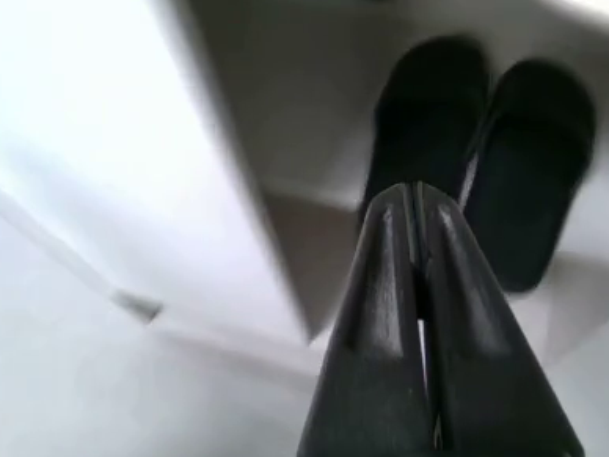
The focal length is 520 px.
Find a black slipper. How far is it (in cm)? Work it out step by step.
Position in the image: (532, 162)
Opposite edges: (478, 161), (575, 191)
Size in the image = sqrt((575 - 478)**2 + (191 - 161)**2) = 102 px
Real size ~ 8.7 cm
Depth = focal length * real size / size in the image = 520 * 8.7 / 102 = 44.4 cm
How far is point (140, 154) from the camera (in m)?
0.35
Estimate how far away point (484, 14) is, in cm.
52.4
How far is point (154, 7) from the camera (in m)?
0.23
